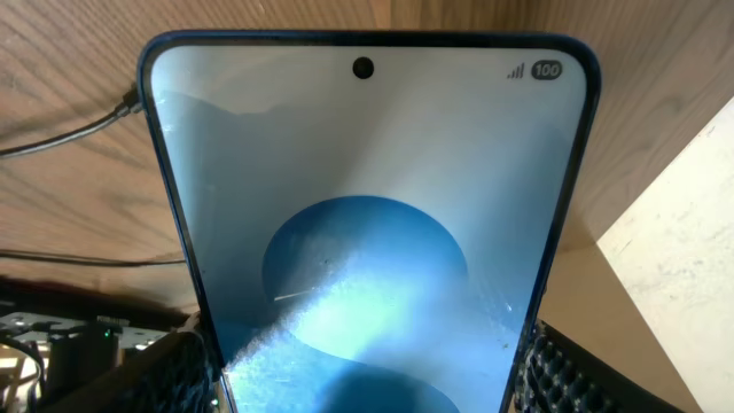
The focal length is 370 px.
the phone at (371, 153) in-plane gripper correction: Right 0.00 meters, then up 0.05 meters
